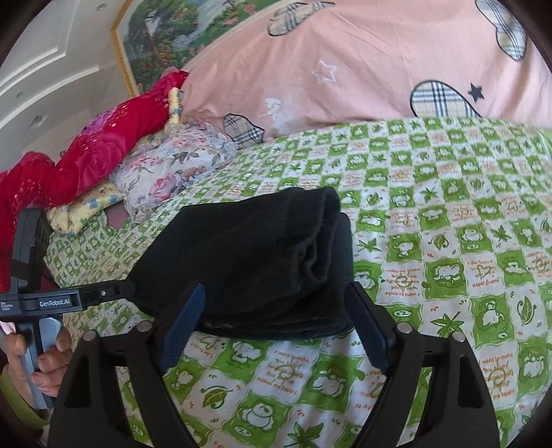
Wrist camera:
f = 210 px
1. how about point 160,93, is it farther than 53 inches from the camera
No
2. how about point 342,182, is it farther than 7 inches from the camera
Yes
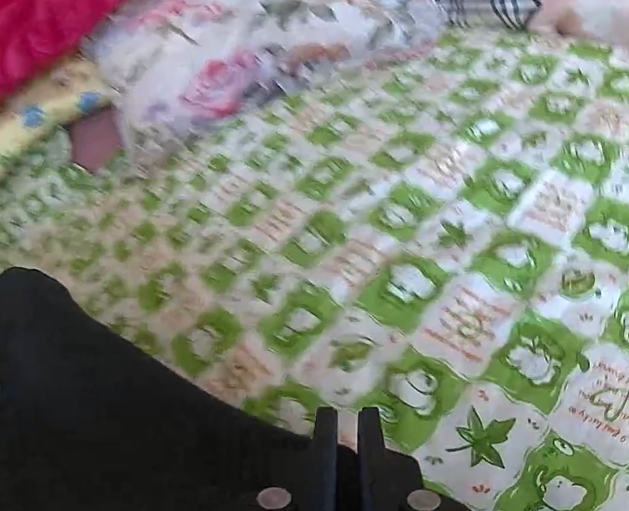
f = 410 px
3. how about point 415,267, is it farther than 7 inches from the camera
Yes
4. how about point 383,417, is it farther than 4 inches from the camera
Yes
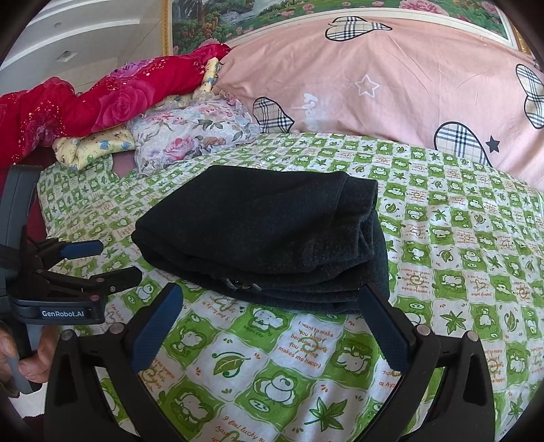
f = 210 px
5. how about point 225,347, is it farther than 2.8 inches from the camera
Yes
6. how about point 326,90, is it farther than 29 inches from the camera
No
